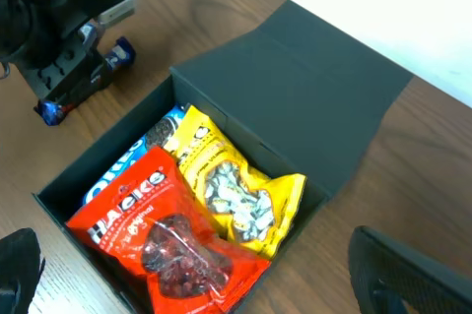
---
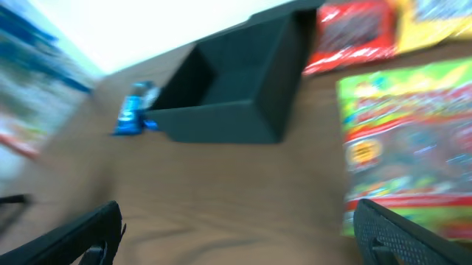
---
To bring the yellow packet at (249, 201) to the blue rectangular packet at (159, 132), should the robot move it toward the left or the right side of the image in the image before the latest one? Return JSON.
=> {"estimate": "left"}
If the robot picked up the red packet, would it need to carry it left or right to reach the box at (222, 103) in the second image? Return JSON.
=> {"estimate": "left"}
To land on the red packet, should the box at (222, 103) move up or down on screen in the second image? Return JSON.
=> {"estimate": "up"}
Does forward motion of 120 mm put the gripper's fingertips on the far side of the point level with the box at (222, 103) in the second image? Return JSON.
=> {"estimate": false}
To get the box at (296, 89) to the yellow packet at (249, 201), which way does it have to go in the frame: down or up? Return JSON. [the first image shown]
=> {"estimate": "down"}
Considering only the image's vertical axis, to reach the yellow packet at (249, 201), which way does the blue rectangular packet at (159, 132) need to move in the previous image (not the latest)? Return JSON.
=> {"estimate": "down"}
